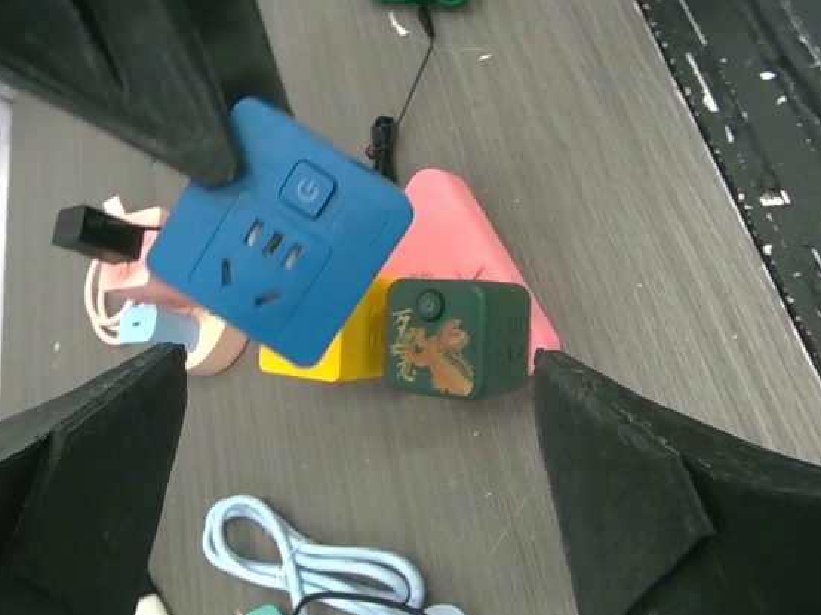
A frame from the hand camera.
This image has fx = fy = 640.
> In this image, should the gripper shift left or right to narrow the gap between itself and the blue plug-in socket block at column 274, row 243?
A. left B. right
A
> Looking at this image, is the blue plug-in socket block at column 274, row 243 placed to the right or the left of the dark green cube plug?
A. left B. right
A
> Would a person carrying the pink power strip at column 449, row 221 over to the blue plug-in socket block at column 274, row 243 have to move it toward the right or the left side of the photo?
A. left B. right
A
> If the gripper travels 9.2 inches the way it's pointing, do its fingertips pass the point level with the dark green cube plug?
A. Yes B. No
A
> is the yellow cube adapter farther than 20 inches from the gripper fingertips, measured straight-line?
A. No B. Yes
A
> Looking from the yellow cube adapter in the image, is the blue plug-in socket block at column 274, row 243 up or down?
A. down B. up
B
> fingertips short of the pink power strip after moving the gripper 18 inches forward?
A. No B. Yes
A
